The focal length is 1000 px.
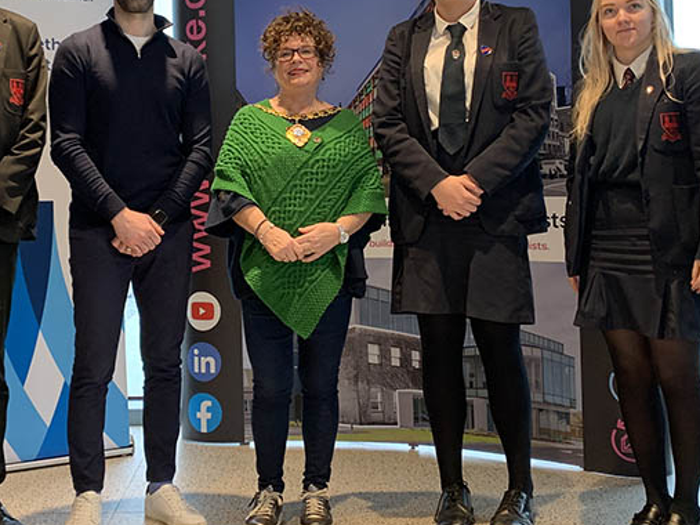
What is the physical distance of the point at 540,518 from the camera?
3.28 m

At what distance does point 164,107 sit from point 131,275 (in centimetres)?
52

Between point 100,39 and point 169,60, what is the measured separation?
0.22 meters

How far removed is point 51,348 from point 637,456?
2.08 metres

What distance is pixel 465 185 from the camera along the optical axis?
283 centimetres

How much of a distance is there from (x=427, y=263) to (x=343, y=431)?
141 centimetres

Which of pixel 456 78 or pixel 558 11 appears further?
pixel 558 11

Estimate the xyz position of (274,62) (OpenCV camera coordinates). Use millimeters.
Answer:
(-226, -594, 2945)

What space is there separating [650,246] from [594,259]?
17cm

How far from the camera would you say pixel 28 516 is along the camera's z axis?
10.5 ft

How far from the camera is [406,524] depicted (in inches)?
126

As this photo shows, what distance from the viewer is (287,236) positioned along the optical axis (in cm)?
281

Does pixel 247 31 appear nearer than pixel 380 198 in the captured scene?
No

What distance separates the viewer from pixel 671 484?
3.80 m

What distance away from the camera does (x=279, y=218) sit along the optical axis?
290 centimetres

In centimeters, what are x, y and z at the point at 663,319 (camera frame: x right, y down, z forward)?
(83, 15, 277)

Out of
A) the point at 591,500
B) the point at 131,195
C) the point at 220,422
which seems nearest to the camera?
the point at 131,195

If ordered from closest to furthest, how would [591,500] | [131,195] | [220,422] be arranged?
[131,195] → [591,500] → [220,422]

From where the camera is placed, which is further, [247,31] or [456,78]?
[247,31]

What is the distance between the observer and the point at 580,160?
2871 mm

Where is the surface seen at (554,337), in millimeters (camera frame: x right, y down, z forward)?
(759, 275, 3871)

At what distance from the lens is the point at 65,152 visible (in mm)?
2870

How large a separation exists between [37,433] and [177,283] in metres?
1.13
